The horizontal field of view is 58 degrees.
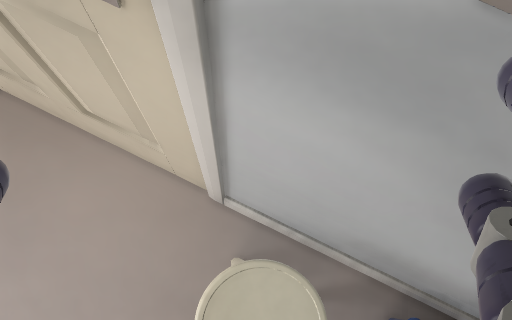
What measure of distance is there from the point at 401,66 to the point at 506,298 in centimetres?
23.3

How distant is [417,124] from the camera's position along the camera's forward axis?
42.1 centimetres

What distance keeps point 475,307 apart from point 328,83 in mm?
918

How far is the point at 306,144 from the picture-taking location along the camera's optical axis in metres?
0.61

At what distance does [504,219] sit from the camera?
0.601 ft

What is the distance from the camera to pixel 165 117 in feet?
2.69

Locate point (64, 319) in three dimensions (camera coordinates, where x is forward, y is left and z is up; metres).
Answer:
(1.271, 0.525, -0.437)

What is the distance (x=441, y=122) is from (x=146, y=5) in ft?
0.98

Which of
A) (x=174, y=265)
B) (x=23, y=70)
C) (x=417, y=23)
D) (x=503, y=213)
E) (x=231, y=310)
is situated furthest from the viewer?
(x=174, y=265)

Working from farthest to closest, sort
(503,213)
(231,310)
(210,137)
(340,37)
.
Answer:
(231,310) > (210,137) > (340,37) > (503,213)

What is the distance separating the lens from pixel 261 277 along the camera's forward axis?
34.95 inches

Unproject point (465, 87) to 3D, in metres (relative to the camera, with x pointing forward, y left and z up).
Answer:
(0.338, -0.153, 0.053)

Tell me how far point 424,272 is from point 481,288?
90.6cm

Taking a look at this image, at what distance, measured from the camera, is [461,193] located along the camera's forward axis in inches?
8.52

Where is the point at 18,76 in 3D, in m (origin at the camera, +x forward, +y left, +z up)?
(1.121, 0.574, 0.202)

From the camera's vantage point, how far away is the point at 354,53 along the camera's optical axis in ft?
1.19

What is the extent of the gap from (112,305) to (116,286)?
5.1 centimetres

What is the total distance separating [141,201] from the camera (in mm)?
1362

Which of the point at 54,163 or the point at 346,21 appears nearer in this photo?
the point at 346,21

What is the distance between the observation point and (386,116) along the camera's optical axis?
434mm

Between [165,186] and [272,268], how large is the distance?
1.920ft

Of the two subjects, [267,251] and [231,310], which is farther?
[267,251]

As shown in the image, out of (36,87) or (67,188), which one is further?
(67,188)
